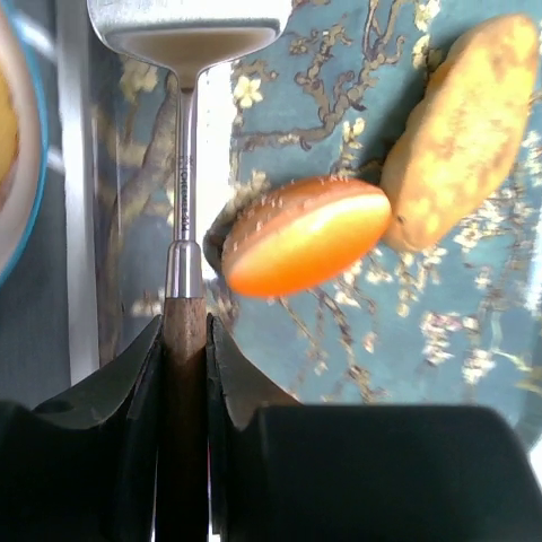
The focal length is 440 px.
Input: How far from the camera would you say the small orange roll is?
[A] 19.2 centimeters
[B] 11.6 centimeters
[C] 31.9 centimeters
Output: A
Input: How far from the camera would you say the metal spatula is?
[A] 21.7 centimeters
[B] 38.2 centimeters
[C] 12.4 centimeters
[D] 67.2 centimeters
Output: C
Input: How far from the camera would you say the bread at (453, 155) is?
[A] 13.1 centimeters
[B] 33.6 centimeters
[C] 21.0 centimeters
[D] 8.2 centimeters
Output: C
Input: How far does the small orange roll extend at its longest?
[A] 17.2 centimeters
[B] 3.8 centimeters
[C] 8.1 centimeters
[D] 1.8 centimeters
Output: C
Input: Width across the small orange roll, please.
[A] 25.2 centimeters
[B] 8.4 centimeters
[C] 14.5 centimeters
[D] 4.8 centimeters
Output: D
